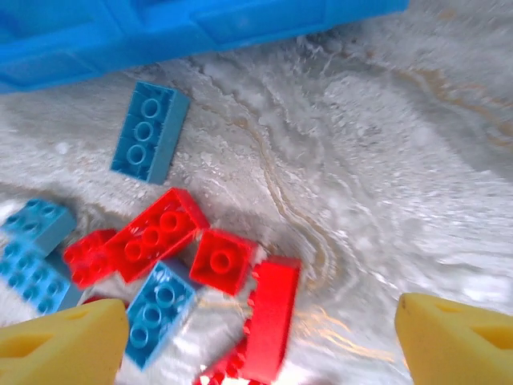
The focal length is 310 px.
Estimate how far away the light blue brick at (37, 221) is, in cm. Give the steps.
Real size ≈ 3.6 cm
Edges: (23, 207), (59, 243)
Apparent size = sqrt((59 - 23)^2 + (243 - 207)^2) = 51 px
Distance = focal length * real size / apparent size = 310 * 3.6 / 51 = 21.9 cm
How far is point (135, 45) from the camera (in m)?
0.183
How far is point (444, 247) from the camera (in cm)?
17.9
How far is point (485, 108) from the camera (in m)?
0.178
